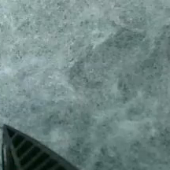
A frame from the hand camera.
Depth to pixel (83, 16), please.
17 cm
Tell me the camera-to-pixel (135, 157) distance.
15 cm
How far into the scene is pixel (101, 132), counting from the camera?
15 cm
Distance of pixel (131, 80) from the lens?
16 cm
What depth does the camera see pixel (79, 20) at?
17 cm
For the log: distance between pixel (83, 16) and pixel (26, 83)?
4 cm
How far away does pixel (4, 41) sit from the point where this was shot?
16 cm
